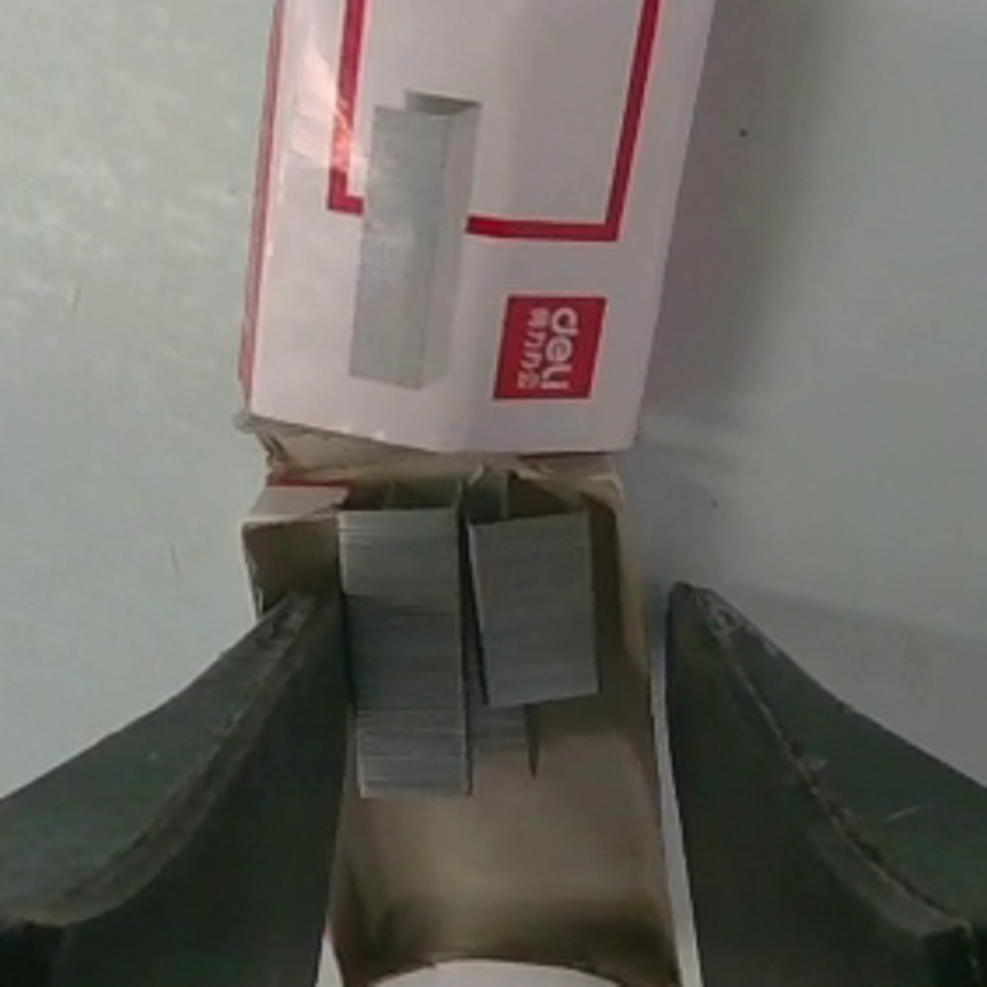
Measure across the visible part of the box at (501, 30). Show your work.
Physical span ≈ 3.7 cm
Edges: (278, 10), (703, 49)
Span in pixels = sqrt((703 - 278)^2 + (49 - 10)^2) = 427 px
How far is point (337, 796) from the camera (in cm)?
14.1
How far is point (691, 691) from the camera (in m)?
0.129
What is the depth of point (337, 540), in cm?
13.8
